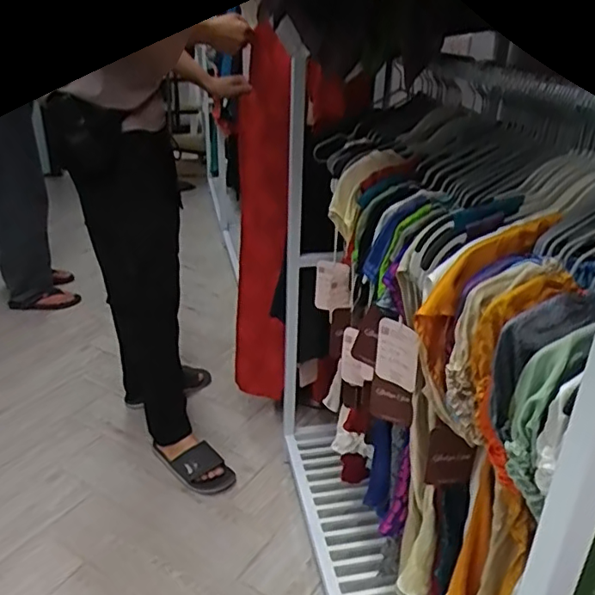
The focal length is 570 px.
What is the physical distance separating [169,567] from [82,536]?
0.682 ft

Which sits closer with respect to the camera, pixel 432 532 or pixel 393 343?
pixel 393 343

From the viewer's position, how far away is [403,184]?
792 millimetres

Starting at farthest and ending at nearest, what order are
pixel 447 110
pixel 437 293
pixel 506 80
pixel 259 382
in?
pixel 259 382
pixel 447 110
pixel 506 80
pixel 437 293

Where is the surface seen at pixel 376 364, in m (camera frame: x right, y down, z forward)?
(0.102, 0.088, 0.742)

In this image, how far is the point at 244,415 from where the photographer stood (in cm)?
169.7

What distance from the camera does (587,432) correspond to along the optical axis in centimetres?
34.1

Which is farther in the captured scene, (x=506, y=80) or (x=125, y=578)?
(x=125, y=578)

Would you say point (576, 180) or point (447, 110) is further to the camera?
point (447, 110)

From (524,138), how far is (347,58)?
0.971 ft

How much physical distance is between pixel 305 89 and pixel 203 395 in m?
0.959

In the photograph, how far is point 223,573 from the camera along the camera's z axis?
1.207 meters

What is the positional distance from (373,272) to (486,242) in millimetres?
179

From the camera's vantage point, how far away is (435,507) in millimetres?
799

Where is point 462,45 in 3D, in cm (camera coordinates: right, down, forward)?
(39.2, -60.0, 135.7)

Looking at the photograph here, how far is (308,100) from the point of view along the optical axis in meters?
1.188

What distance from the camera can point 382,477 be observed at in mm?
886

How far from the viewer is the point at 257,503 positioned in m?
1.384

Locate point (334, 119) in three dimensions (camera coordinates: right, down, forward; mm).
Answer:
(80, -387, 1244)

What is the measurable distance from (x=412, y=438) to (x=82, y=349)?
150.2 cm

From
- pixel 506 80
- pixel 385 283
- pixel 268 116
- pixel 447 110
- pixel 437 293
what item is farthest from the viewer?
pixel 268 116

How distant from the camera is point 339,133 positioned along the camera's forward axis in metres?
1.081

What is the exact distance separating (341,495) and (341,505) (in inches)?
0.89
